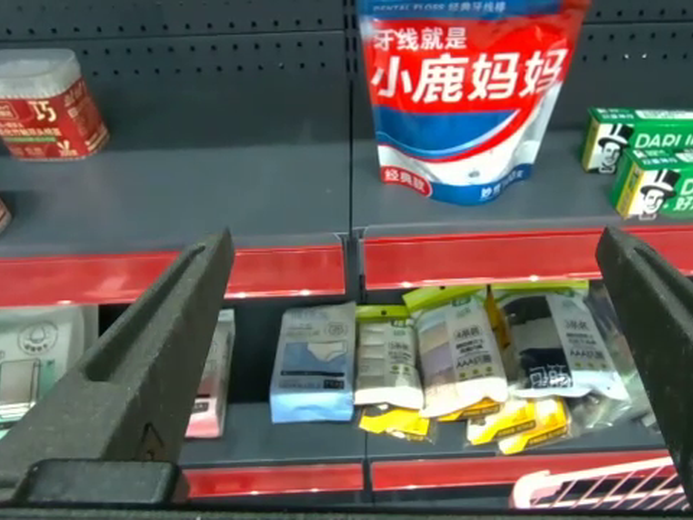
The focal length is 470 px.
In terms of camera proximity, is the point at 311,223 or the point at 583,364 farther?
the point at 583,364

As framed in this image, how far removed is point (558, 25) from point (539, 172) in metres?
0.133

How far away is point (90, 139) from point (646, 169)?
0.481m

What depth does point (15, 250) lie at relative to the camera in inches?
14.84

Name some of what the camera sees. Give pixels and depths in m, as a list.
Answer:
- back tub [39, 101]: 0.426 m

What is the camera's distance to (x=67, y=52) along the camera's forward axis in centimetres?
44.3

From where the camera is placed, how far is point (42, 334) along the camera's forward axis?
72.7 centimetres

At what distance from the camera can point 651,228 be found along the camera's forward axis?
0.349 metres

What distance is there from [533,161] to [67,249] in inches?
14.69

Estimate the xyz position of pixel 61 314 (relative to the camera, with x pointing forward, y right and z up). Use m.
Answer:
(0.745, -0.429, -0.082)

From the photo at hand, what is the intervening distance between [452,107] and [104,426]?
308mm

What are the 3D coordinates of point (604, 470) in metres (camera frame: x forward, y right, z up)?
(0.647, 0.366, -0.298)

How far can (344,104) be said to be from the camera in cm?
53.5

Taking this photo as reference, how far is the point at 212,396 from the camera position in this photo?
0.707 meters

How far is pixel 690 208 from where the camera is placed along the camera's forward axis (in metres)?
0.345

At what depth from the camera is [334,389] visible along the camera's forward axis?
0.694 meters

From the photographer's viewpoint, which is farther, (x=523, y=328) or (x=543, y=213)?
(x=523, y=328)

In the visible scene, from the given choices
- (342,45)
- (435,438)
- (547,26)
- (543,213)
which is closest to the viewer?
(547,26)
